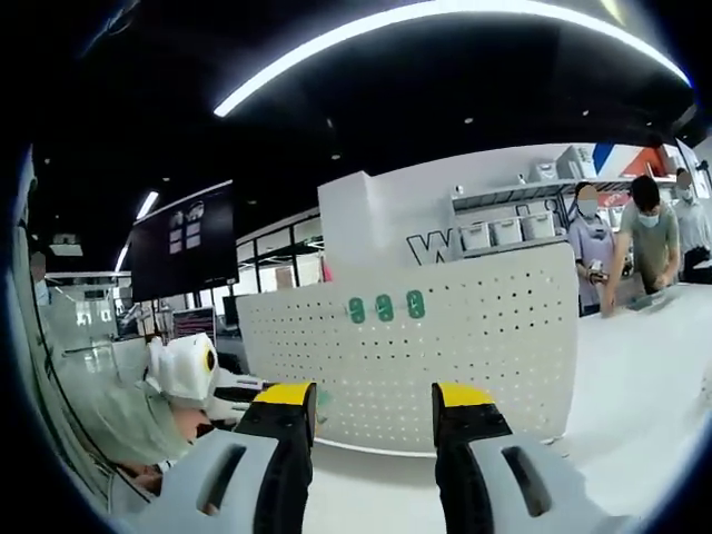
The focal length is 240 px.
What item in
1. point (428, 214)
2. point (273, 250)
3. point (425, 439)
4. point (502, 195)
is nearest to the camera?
point (425, 439)

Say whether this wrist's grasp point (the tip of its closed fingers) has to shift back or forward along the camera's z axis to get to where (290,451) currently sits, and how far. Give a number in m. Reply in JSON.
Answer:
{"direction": "back", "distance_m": 0.076}

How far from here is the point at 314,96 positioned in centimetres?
176.0

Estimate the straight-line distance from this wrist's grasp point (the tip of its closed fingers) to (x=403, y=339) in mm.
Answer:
252

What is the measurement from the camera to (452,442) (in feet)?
0.188

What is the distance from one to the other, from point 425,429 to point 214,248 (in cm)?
76.0

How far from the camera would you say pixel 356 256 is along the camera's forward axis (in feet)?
9.436

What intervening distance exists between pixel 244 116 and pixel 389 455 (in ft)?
8.932

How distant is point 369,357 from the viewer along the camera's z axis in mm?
393

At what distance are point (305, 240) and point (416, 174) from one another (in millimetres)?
2234

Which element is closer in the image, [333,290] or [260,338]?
[333,290]

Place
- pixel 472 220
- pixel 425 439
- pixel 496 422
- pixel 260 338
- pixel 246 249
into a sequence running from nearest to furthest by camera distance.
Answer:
1. pixel 496 422
2. pixel 425 439
3. pixel 260 338
4. pixel 472 220
5. pixel 246 249

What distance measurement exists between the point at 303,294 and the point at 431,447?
395mm

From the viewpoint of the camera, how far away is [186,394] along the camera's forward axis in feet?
0.506

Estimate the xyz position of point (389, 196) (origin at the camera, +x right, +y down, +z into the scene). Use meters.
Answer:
(0.281, -1.021, 2.975)

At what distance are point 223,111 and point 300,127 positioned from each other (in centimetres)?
108.4

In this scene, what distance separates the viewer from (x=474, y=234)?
79.86 inches

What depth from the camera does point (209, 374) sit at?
18.7 centimetres

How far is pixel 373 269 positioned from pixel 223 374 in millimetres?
2581

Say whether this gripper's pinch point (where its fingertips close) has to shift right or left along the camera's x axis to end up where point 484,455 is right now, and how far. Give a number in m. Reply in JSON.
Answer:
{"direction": "right", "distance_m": 0.021}

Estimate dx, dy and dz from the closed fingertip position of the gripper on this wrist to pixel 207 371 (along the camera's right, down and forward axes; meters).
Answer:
(-0.175, 0.043, 0.056)

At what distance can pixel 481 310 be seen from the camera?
323 millimetres

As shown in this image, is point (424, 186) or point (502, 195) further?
point (424, 186)

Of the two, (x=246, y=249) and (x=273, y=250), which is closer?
(x=273, y=250)

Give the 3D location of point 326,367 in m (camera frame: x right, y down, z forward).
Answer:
(-0.082, 0.182, 0.429)

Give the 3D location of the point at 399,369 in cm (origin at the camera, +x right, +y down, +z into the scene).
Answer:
(5.3, 16.2, 37.3)

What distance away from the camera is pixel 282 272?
168.52 inches
